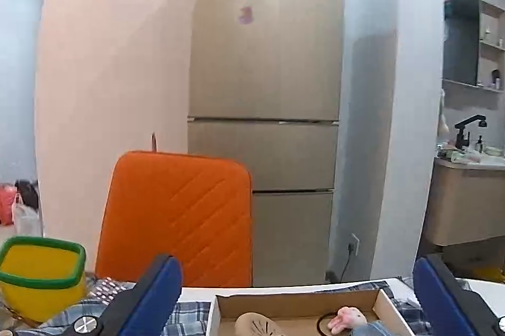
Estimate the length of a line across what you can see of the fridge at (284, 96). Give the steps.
True size ≈ 51.0 cm
Endpoints: (189, 92), (339, 99)
Size in pixels = √((339 - 189)² + (99 - 92)²) = 150 px
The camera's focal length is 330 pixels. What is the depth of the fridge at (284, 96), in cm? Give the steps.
Depth = focal length × true size / size in pixels = 330 × 51.0 / 150 = 112.2 cm
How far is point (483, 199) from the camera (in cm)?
146.0
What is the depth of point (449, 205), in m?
1.422
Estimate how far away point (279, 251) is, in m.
1.195
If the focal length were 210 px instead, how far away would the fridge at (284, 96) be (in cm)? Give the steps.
Depth = focal length × true size / size in pixels = 210 × 51.0 / 150 = 71.4 cm
